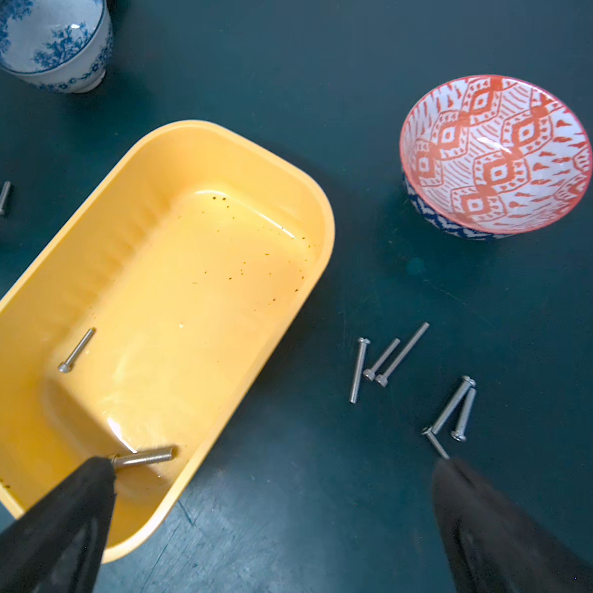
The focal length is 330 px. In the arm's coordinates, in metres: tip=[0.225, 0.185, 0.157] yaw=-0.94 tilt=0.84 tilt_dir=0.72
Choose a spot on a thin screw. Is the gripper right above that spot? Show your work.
Thin screw: at (380, 377)
Where the gripper would land: (288, 450)
Error right in the picture ≈ 0.067 m
Error up in the picture ≈ 0.045 m
Picture right, in the arm's axes = (cos(yaw), sin(yaw)) = (cos(-0.94), sin(-0.94)) = (0.590, -0.808)
Picture up, in the arm's axes = (-sin(yaw), cos(yaw)) = (0.808, 0.590)
Move = error right * picture right + error up * picture up = 0.067 * (0.590, -0.808) + 0.045 * (0.808, 0.590) = (0.076, -0.028) m
Goal = tip + move = (0.225, 0.185) + (0.076, -0.028) = (0.301, 0.157) m
Distance to move = sqrt(0.076^2 + (-0.028)^2) = 0.081 m
Lined up (within 0.02 m)? 0.081 >= 0.02, so no
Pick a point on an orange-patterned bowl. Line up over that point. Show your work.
Orange-patterned bowl: at (495, 149)
Where the gripper would land: (288, 450)
Error right in the picture ≈ 0.169 m
Error up in the picture ≈ 0.205 m
Picture right, in the arm's axes = (cos(yaw), sin(yaw)) = (cos(-0.94), sin(-0.94)) = (0.590, -0.808)
Picture up, in the arm's axes = (-sin(yaw), cos(yaw)) = (0.808, 0.590)
Move = error right * picture right + error up * picture up = 0.169 * (0.590, -0.808) + 0.205 * (0.808, 0.590) = (0.265, -0.016) m
Goal = tip + move = (0.225, 0.185) + (0.265, -0.016) = (0.490, 0.169) m
Distance to move = sqrt(0.265^2 + (-0.016)^2) = 0.265 m
Lined up before moving (within 0.02 m)? 0.265 >= 0.02, so no
